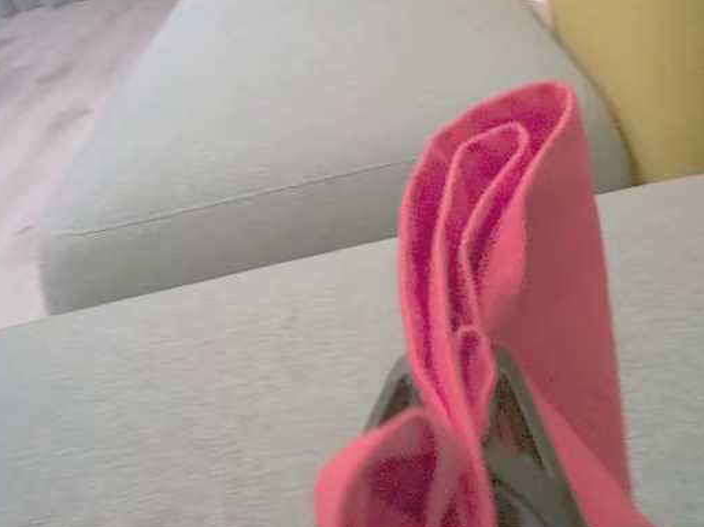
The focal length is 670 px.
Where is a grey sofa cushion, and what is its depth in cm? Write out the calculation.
Position in the image: (332, 47)
Endpoints: (82, 147), (554, 42)
Apparent size = √((554 - 82)² + (147 - 42)²) = 484 px
Physical size ≈ 50.0 cm
Distance = focal length × physical size / apparent size = 670 × 50.0 / 484 = 69.2 cm
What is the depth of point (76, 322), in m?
0.406
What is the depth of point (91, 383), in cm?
34.4
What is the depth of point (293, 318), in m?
0.360
